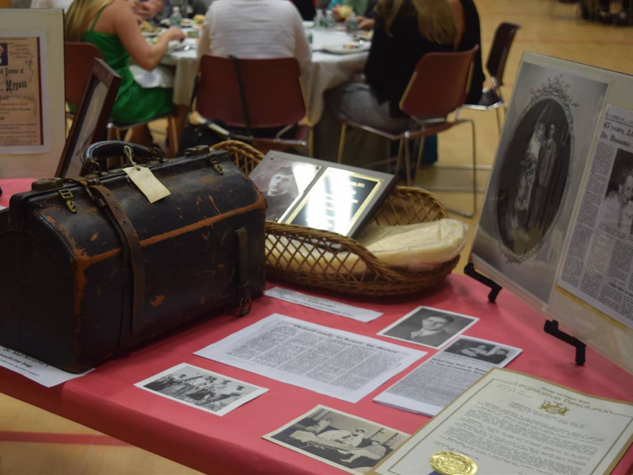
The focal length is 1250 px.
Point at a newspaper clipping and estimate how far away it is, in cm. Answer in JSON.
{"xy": [313, 356], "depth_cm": 163.4}
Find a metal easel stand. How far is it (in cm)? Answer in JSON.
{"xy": [549, 322], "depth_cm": 165.4}
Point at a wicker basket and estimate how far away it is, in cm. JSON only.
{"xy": [342, 250], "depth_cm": 180.1}
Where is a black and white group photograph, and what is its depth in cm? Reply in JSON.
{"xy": [202, 389], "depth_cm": 154.5}
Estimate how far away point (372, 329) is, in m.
1.719
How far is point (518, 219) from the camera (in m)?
1.762
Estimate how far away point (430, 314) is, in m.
1.769
